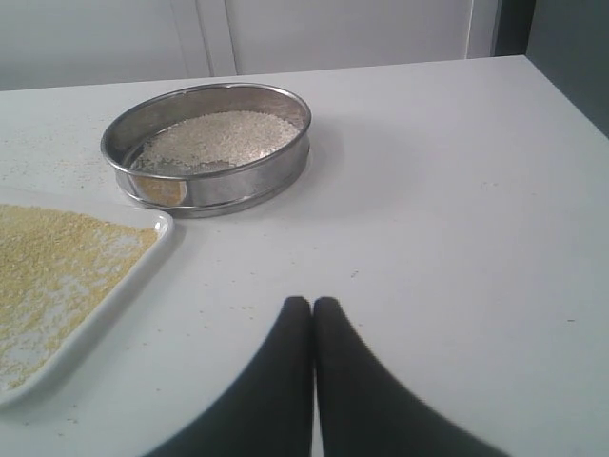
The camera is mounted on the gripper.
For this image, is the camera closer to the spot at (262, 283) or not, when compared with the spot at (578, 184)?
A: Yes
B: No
A
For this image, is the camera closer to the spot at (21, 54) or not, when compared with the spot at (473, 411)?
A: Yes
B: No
B
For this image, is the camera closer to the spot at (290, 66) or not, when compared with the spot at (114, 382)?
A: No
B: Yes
A
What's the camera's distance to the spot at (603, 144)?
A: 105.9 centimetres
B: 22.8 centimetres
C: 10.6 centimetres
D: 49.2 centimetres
D
